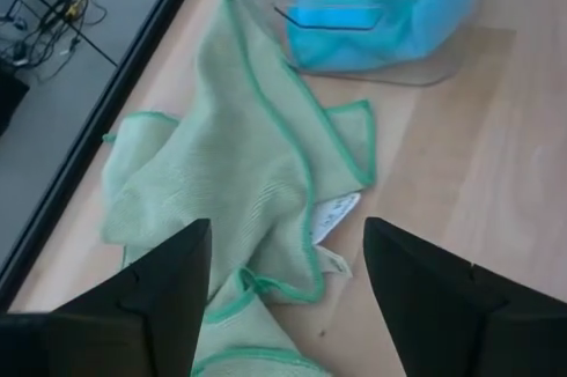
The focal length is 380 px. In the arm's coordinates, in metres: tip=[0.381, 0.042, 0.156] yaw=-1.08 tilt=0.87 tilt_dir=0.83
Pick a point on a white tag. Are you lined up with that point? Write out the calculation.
White tag: pixel (333, 209)
Where the gripper would land if lowered straight down: (363, 301)
Gap right in the picture ≈ -0.012 m
Gap up in the picture ≈ 0.062 m
Picture right, in the arm's axes = (cos(yaw), sin(yaw)) = (cos(-1.08), sin(-1.08)) = (0.471, -0.882)
Picture up, in the arm's axes = (-sin(yaw), cos(yaw)) = (0.882, 0.471)
Move = gap right * picture right + gap up * picture up = -0.012 * (0.471, -0.882) + 0.062 * (0.882, 0.471) = (0.049, 0.040) m
Goal = tip + move = (0.381, 0.042) + (0.049, 0.040) = (0.430, 0.082) m
Distance to move = sqrt(0.049^2 + 0.040^2) = 0.063 m
Lined up (within 0.02 m)? 0.063 >= 0.02, so no
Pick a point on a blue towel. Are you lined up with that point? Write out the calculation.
Blue towel: pixel (356, 34)
Where the gripper would land if lowered straight down: (363, 301)
Gap right in the picture ≈ 0.023 m
Gap up in the picture ≈ 0.188 m
Picture right, in the arm's axes = (cos(yaw), sin(yaw)) = (cos(-1.08), sin(-1.08)) = (0.471, -0.882)
Picture up, in the arm's axes = (-sin(yaw), cos(yaw)) = (0.882, 0.471)
Move = gap right * picture right + gap up * picture up = 0.023 * (0.471, -0.882) + 0.188 * (0.882, 0.471) = (0.177, 0.068) m
Goal = tip + move = (0.381, 0.042) + (0.177, 0.068) = (0.558, 0.110) m
Distance to move = sqrt(0.177^2 + 0.068^2) = 0.190 m
Lined up (within 0.02 m)? 0.190 >= 0.02, so no
